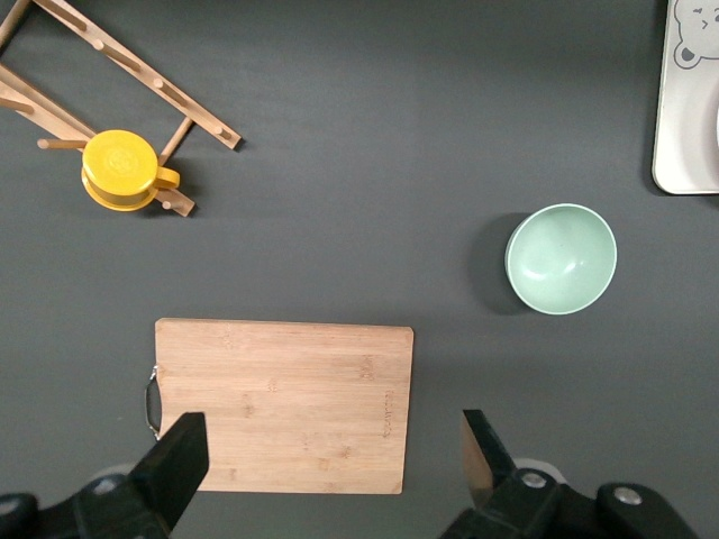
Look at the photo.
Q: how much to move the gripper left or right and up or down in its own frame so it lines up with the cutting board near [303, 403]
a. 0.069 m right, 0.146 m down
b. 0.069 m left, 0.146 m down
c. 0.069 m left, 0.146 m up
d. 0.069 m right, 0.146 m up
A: b
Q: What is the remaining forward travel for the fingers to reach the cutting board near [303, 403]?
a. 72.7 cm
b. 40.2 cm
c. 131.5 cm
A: b
